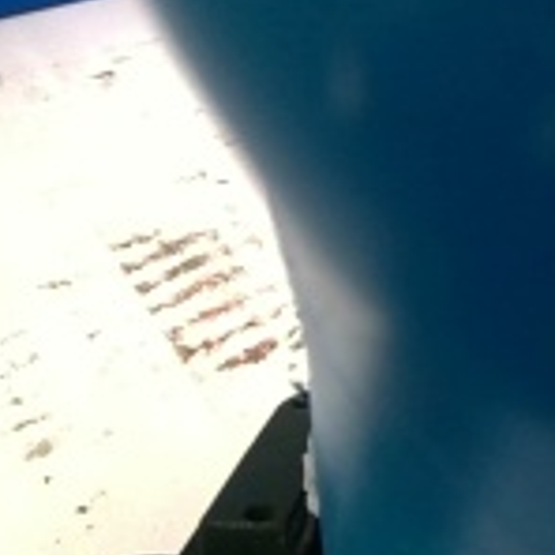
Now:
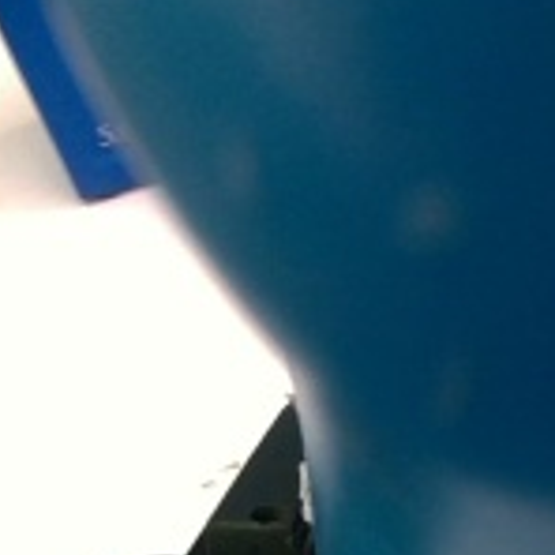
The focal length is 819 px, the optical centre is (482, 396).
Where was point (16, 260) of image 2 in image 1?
out of view
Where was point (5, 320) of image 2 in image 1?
out of view
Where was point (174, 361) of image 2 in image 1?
out of view
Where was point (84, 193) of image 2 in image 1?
out of view
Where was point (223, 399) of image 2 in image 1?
out of view
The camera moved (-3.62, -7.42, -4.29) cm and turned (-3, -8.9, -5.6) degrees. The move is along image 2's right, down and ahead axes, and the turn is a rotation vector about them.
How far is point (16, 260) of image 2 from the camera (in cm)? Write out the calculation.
Match in image 1: out of view, so can't triangulate
Estimated depth ≈ 36.5 cm
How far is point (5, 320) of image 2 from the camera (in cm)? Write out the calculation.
Match in image 1: out of view, so can't triangulate
Estimated depth ≈ 34.0 cm
